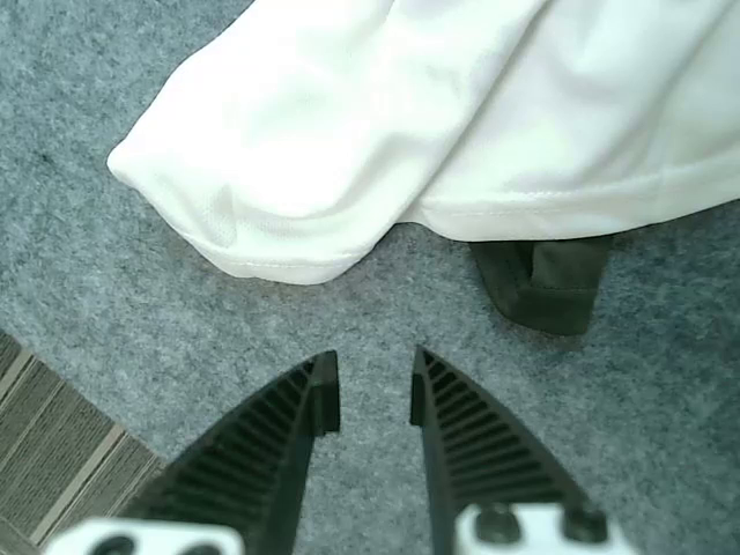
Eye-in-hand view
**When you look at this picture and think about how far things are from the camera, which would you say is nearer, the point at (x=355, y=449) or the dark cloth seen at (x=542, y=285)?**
dark cloth seen at (x=542, y=285)

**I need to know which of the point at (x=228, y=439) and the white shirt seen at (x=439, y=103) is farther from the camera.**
white shirt seen at (x=439, y=103)

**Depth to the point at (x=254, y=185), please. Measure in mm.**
177

